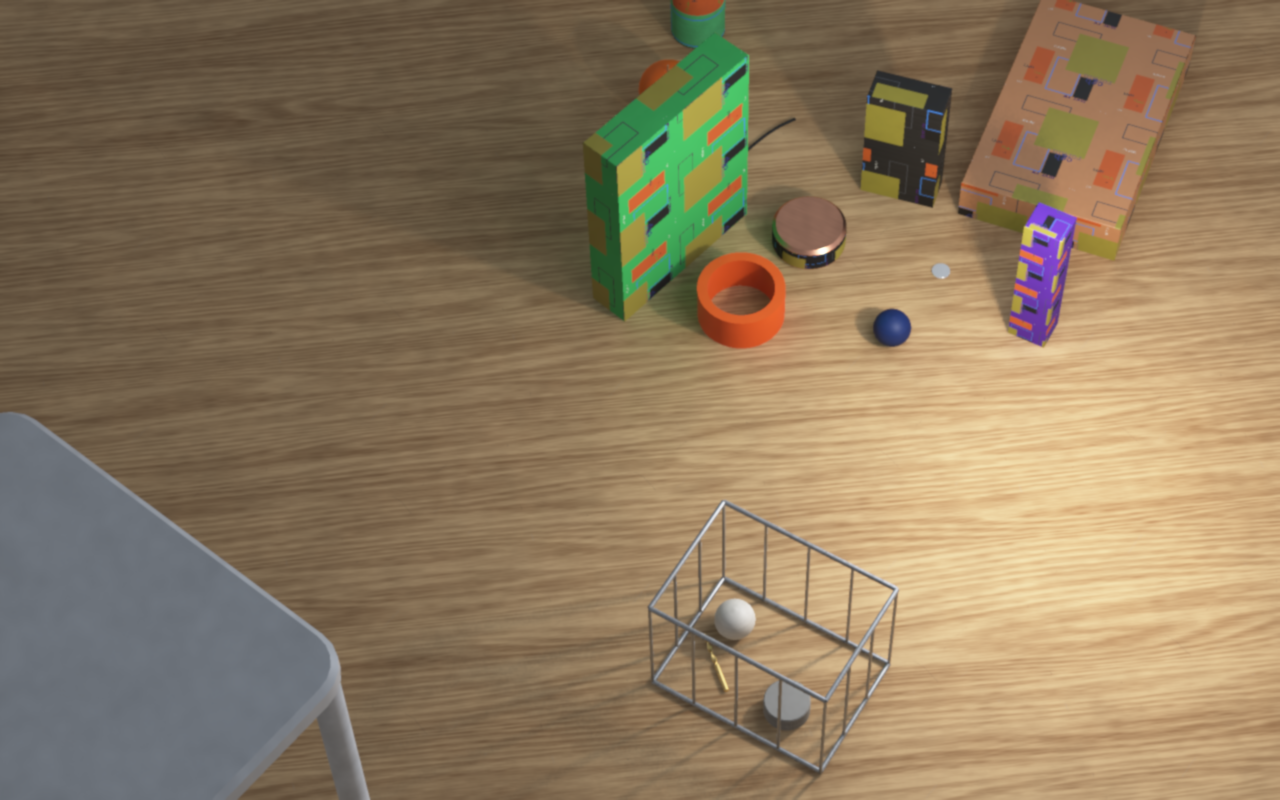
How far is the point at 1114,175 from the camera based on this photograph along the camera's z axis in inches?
120.56

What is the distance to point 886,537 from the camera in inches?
113.12

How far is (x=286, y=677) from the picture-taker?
2.278 meters

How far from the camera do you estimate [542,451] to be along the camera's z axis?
294.5 cm

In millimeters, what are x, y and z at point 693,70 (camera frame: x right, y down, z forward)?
(57, -353, 2877)

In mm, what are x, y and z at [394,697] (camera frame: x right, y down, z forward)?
(-254, 308, 2781)

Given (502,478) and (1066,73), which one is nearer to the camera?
(502,478)

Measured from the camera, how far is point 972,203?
3.085 metres

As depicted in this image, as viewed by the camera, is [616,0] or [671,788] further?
[616,0]

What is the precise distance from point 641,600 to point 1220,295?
0.761 metres

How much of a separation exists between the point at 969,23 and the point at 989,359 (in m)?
0.497

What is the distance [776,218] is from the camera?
3.071 metres

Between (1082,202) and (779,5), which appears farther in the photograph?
(779,5)

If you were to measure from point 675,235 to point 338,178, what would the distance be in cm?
43.2

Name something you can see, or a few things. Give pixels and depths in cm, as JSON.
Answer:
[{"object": "cylinder", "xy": [790, 706], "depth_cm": 273.9}, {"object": "ball", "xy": [892, 327], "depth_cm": 297.8}]

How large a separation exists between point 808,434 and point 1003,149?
0.424 meters

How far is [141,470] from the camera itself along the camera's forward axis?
2944 mm

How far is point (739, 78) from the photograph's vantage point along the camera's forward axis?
2902 millimetres
